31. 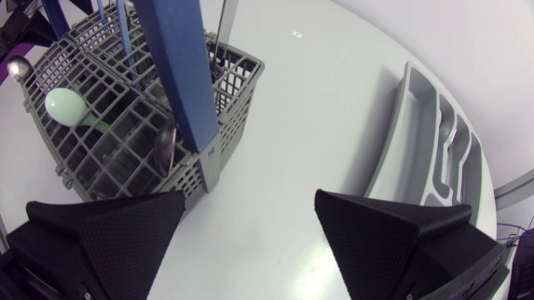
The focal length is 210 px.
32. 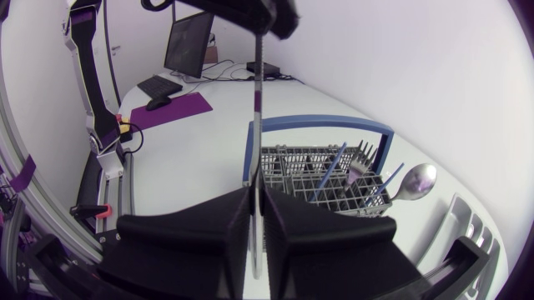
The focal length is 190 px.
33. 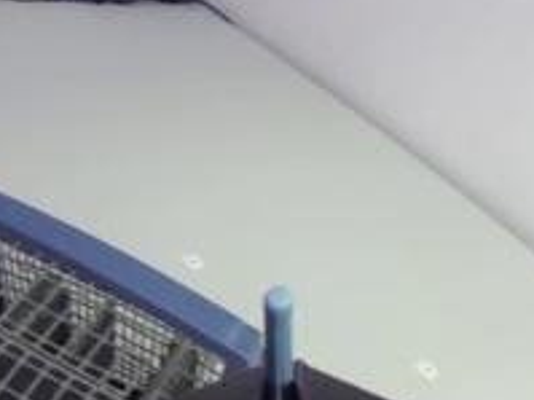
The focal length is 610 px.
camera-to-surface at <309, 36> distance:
0.915 metres.
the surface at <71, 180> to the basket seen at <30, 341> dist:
0.331 metres.
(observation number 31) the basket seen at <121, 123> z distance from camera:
0.109 metres.
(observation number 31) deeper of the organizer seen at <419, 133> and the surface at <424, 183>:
The organizer seen at <419, 133>.
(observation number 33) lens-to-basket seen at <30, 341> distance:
0.316 metres.
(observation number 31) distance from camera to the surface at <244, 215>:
0.219 metres.
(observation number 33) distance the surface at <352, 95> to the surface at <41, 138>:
0.447 metres.
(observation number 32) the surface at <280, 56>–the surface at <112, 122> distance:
1.078 metres.
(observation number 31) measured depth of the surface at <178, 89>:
0.065 metres.
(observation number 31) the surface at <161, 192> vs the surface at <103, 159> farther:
The surface at <103, 159>.
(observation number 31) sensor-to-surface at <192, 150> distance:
0.110 metres.
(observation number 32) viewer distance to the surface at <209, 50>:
2.109 metres.
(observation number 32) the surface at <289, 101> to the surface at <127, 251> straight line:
0.823 metres.
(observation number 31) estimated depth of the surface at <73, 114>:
0.093 metres.
